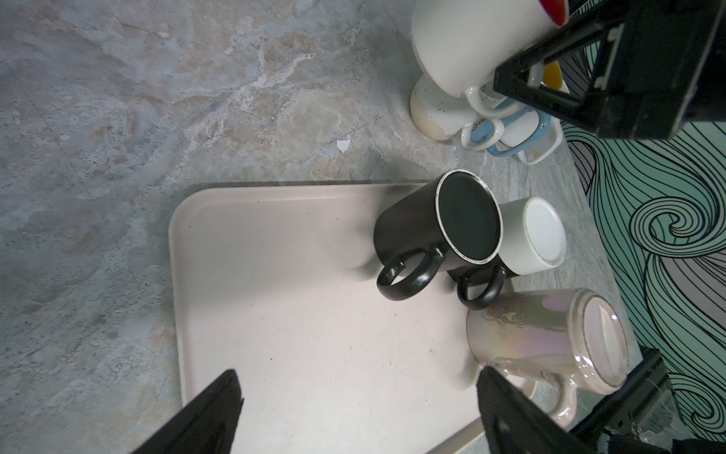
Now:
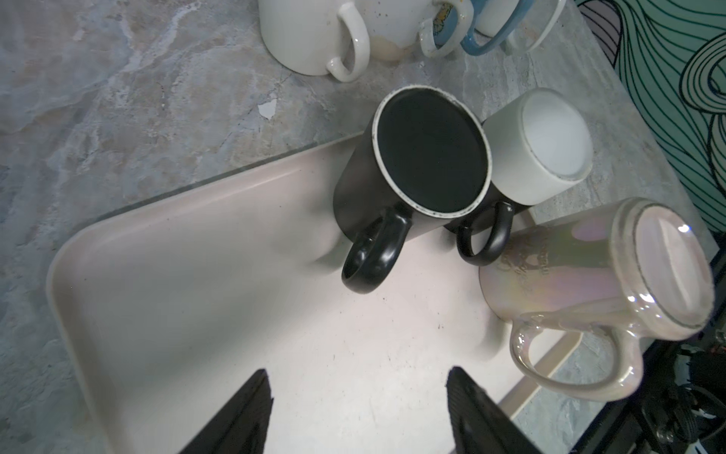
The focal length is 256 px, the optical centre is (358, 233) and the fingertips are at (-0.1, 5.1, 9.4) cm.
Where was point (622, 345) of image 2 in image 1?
[565, 389]
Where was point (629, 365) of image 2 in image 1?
[567, 406]
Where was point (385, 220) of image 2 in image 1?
[427, 250]
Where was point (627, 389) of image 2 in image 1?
[564, 422]
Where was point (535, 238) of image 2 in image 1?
[516, 300]
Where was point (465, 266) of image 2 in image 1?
[459, 308]
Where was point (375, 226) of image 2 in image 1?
[410, 254]
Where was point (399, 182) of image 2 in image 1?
[446, 228]
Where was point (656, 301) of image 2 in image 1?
[593, 363]
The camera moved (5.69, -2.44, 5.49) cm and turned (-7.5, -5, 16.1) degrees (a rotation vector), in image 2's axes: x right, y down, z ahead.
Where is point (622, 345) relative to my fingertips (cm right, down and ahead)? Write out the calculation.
Match in image 1: (565, 389)
Lens distortion: small, but non-square pixels can throw off triangulation
Depth: about 15.8 cm
Right of the camera: about 16.4 cm
Down from the camera: about 6.5 cm
From the fingertips = (right, down, depth) - fingertips = (16.4, 6.5, 15.8) - (-0.1, 5.1, 9.4) = (16.5, 1.4, 6.4) cm
Would closing now pinch that exact spot? no
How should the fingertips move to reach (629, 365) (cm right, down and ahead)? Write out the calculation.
Match in image 1: (567, 406)
Lens distortion: small, but non-square pixels can throw off triangulation
Depth: about 15.4 cm
Right of the camera: about 16.5 cm
Down from the camera: about 7.4 cm
From the fingertips = (right, down, depth) - fingertips = (16.5, 7.4, 15.4) - (-0.1, 5.1, 9.4) = (16.6, 2.3, 6.0) cm
Would closing now pinch that exact spot? no
